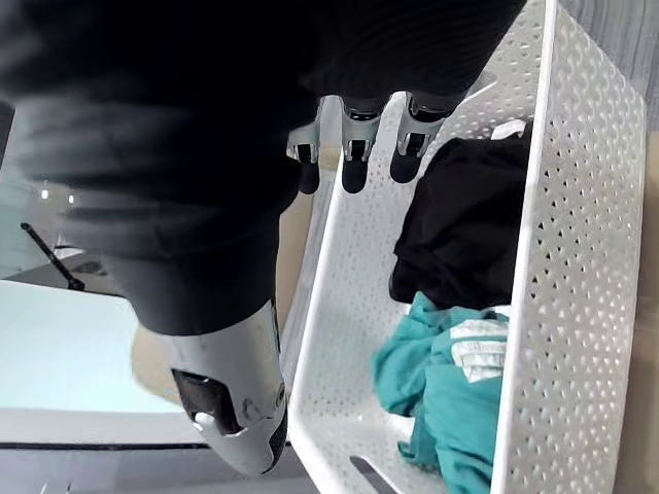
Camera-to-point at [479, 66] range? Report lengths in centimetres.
7.0 centimetres
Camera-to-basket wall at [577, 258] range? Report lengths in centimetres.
17.0 centimetres
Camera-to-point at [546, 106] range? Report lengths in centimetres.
16.2 centimetres
